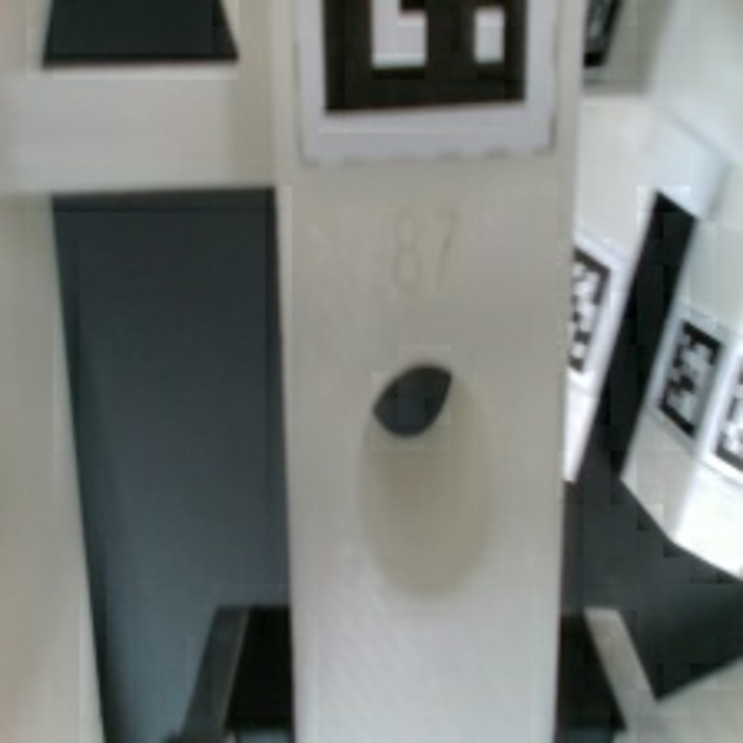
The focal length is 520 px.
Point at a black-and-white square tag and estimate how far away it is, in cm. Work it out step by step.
Location: (694, 356)
Endpoints: (666, 373), (711, 385)
Size in the image = √((711 − 666)² + (385 − 373)²) = 47 px
True size ≈ 1.6 cm
Distance from the camera = focal length × true size ÷ size in the image = 520 × 1.6 ÷ 47 = 17.7 cm
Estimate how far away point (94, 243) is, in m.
0.177
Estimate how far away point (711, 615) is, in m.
0.219
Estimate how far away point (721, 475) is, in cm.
17.5
